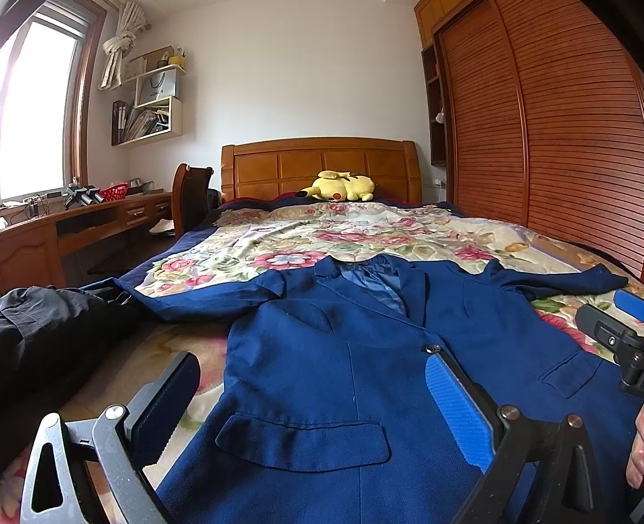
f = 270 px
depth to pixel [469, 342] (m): 0.29
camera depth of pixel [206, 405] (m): 0.22
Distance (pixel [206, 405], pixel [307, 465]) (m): 0.12
